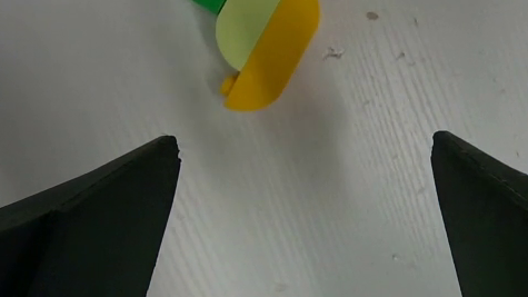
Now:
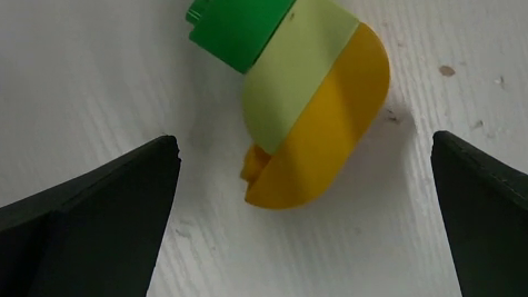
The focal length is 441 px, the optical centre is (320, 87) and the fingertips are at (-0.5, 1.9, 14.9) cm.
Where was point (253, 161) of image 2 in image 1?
[227, 80]
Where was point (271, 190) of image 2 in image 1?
[242, 97]
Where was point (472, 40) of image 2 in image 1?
out of view
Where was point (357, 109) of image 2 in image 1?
[297, 33]
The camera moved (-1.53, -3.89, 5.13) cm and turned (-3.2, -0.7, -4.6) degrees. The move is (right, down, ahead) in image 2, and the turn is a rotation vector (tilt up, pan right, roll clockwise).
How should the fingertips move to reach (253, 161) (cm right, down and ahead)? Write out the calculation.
Same point in image 1: (227, 80)
Lens distortion: small
With the camera's turn undone = (227, 80) rotated by (3.2, 0.7, 4.6) degrees = (234, 48)
Shift in y = 48 - 161 = -113 px
Pixels from centre = 48 - 87 = -39 px
Depth = (focal length · move down - pixels from centre · move ahead) / shift = (441 · (-3.89) - (-39) · 5.13) / (-113) = (-1715.49 - (-200.07)) / (-113) = -1515.42 / (-113) = 13.4 cm
Right of the camera = (x - centre x) · depth / focal length = (253 - 320) · 13.4 / 441 = -2.0 cm
Down from the camera = (y - centre y) · depth / focal length = (161 - 87) · 13.4 / 441 = 2.2 cm
Offset = (right, down, depth) - fingertips = (-2.0, 2.2, 13.4) - (-0.5, 1.9, 14.9) = (-1.5, 0.3, -1.5) cm
Between the fingers? yes
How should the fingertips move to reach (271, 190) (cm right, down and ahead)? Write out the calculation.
Same point in image 1: (242, 97)
Lens distortion: small
With the camera's turn undone = (242, 97) rotated by (3.2, 0.7, 4.6) degrees = (248, 66)
Shift in y = 66 - 190 = -124 px
Pixels from centre = 66 - 87 = -21 px
Depth = (focal length · move down - pixels from centre · move ahead) / shift = (441 · (-3.89) - (-21) · 5.13) / (-124) = (-1715.49 - (-107.73)) / (-124) = -1607.76 / (-124) = 13.0 cm
Right of the camera = (x - centre x) · depth / focal length = (271 - 320) · 13.0 / 441 = -1.4 cm
Down from the camera = (y - centre y) · depth / focal length = (190 - 87) · 13.0 / 441 = 3.0 cm
Offset = (right, down, depth) - fingertips = (-1.4, 3.0, 13.0) - (-0.5, 1.9, 14.9) = (-0.9, 1.1, -1.9) cm
Between the fingers? yes
